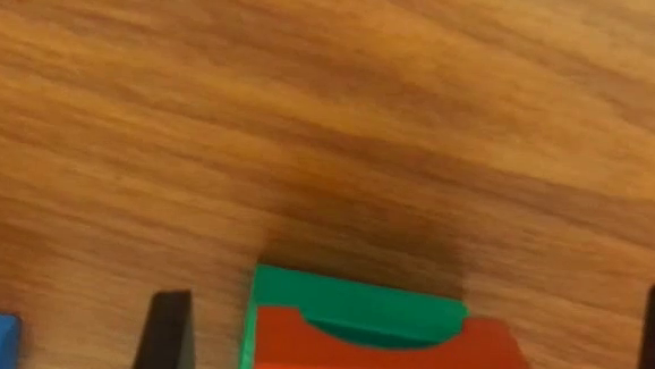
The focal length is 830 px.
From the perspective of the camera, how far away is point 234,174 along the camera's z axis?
0.740 feet

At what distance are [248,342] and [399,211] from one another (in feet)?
0.18

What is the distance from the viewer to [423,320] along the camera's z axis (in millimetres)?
217

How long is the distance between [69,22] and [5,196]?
0.05 m

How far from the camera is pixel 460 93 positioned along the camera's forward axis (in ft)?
0.72

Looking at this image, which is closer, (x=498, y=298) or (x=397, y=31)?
(x=397, y=31)

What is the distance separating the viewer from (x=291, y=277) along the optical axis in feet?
0.75

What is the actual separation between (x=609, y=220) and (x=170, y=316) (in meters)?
0.14

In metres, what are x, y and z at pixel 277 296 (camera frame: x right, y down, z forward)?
(-0.013, 0.029, 0.216)

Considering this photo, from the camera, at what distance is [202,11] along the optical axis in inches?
8.37

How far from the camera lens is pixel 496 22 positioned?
21.5 centimetres

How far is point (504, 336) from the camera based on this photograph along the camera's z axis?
7.92 inches

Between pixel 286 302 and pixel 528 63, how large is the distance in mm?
88

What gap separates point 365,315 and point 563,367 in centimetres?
7.0

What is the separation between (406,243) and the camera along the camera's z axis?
0.763ft

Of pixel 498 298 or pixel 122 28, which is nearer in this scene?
pixel 122 28

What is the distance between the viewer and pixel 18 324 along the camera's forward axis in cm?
23.5

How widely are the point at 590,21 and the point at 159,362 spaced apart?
0.15 m

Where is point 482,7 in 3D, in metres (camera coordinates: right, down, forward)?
(0.039, -0.044, 0.214)

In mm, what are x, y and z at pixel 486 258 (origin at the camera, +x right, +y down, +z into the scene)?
(44, 21, 234)
